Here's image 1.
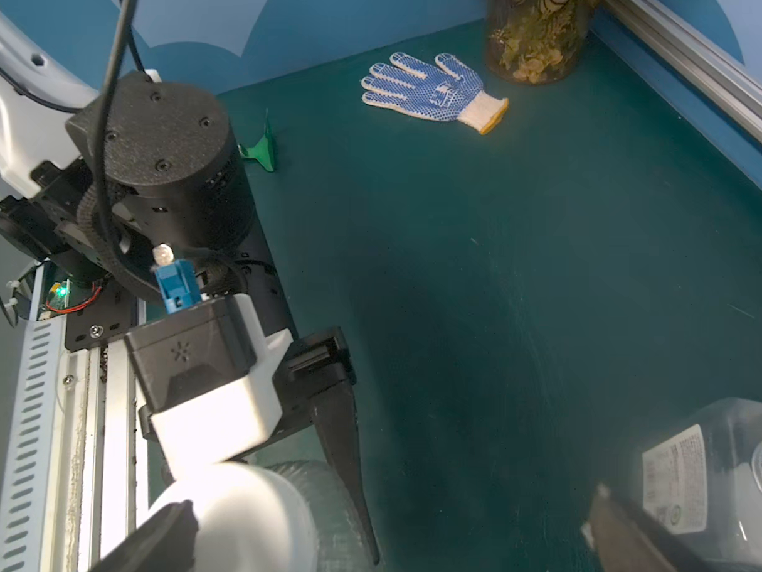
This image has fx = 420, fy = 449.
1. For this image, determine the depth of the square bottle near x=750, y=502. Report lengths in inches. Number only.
8.7
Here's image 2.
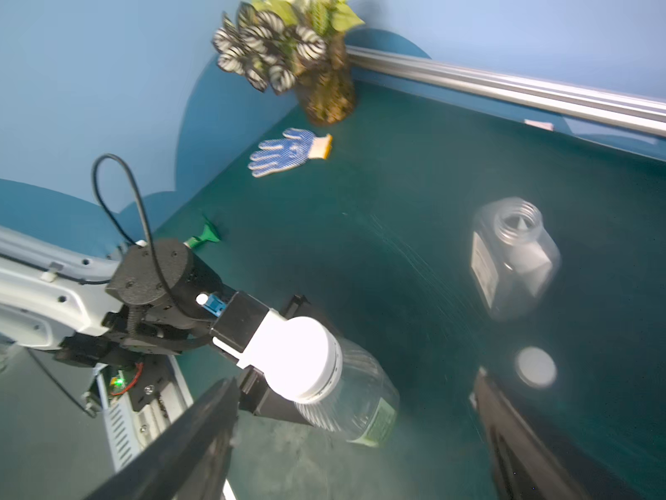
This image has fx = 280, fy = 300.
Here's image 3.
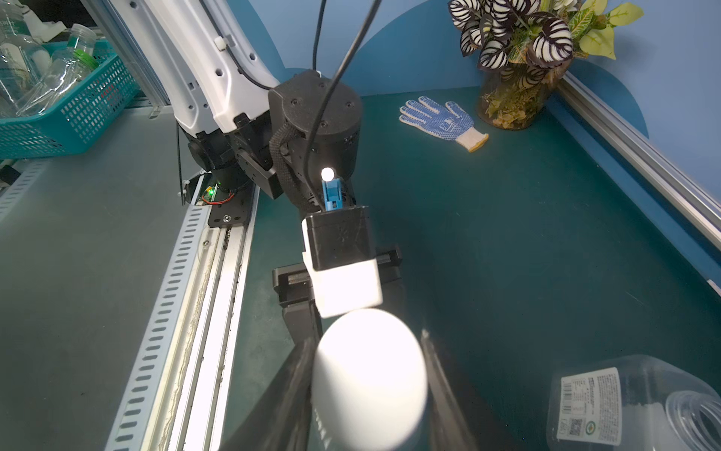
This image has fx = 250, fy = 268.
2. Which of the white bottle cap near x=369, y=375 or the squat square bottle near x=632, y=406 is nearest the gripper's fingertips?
white bottle cap
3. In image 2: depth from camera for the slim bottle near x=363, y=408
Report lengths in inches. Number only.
7.3
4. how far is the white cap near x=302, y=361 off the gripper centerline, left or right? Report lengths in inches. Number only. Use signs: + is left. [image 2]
+1.2
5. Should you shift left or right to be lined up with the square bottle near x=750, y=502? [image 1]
right
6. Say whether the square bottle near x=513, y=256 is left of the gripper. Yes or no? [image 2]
No.
